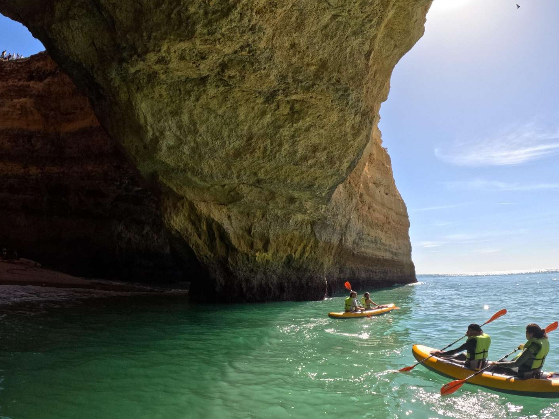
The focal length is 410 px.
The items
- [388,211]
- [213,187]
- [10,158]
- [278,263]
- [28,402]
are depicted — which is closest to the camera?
[28,402]

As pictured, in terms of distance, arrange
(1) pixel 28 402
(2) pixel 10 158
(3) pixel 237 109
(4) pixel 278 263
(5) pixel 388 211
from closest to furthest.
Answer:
(1) pixel 28 402, (3) pixel 237 109, (4) pixel 278 263, (2) pixel 10 158, (5) pixel 388 211

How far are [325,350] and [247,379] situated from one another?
7.50ft

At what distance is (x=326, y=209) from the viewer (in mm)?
15376

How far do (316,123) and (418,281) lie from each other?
124ft

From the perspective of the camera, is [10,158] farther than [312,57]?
Yes

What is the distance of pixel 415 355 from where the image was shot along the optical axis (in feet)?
22.6

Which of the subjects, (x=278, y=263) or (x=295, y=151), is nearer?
(x=295, y=151)

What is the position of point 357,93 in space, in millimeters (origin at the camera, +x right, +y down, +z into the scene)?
(1990, -3003, 10891)

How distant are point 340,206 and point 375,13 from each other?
349 inches

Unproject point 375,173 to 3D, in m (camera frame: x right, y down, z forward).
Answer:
(5.57, -2.13, 24.65)

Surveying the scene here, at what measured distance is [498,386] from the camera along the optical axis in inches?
227

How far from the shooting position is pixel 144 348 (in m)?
6.91

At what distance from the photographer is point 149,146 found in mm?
11167

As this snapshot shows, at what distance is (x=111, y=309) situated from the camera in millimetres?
11405

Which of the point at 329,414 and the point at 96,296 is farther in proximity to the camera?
the point at 96,296

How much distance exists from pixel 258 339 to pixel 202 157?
18.4 feet

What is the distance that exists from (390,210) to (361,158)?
1057 cm

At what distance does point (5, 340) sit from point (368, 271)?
770 inches

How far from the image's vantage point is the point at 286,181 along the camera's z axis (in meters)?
12.8

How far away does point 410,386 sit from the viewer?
568 cm

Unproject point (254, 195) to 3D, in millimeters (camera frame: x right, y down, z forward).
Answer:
(-840, -470, 13389)

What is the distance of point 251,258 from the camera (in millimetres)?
14637
